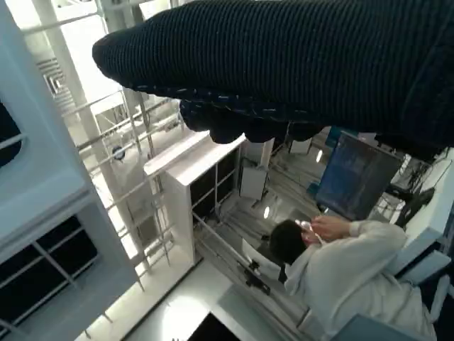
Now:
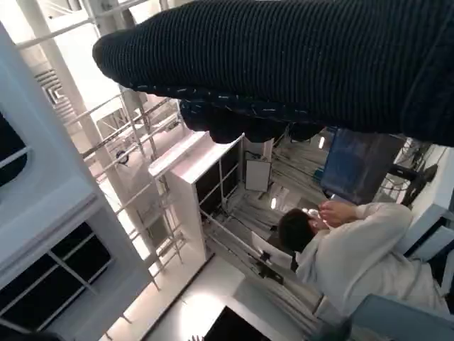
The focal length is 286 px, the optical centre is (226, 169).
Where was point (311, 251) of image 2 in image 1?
[301, 264]
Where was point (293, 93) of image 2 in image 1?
on the gripper
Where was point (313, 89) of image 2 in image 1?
on the gripper
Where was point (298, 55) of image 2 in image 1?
on the gripper
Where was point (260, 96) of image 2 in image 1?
on the gripper
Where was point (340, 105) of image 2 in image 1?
on the gripper
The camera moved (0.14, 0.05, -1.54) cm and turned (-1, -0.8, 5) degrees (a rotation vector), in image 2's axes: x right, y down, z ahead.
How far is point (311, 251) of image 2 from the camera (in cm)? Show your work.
In image 1: (301, 264)
Lens distortion: small
With the camera's turn undone = (301, 264) rotated by (1, 0.8, -5) degrees = (313, 252)
Parallax in x = 313 - 311 = 2 px, too small to triangulate
Estimated depth ≈ 116.8 cm
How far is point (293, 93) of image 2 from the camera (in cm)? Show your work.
In image 1: it moves with the camera, so can't triangulate
Estimated depth ≈ 6.7 cm
